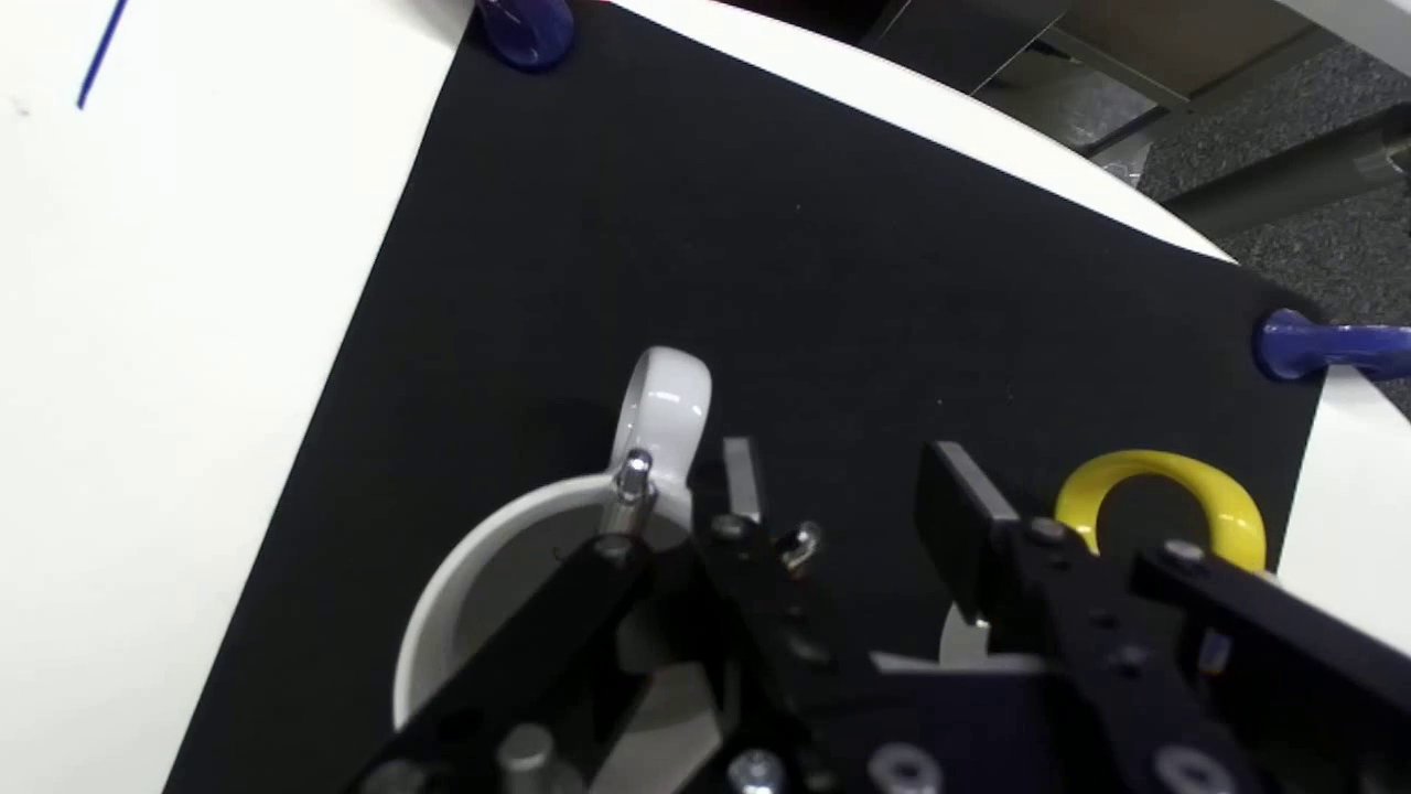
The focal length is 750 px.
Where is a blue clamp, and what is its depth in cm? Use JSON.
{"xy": [531, 40], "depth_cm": 26.2}
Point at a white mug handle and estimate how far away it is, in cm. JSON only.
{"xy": [668, 387], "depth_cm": 18.8}
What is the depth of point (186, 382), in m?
0.245
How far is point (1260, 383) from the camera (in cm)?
31.3
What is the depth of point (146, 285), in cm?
24.6
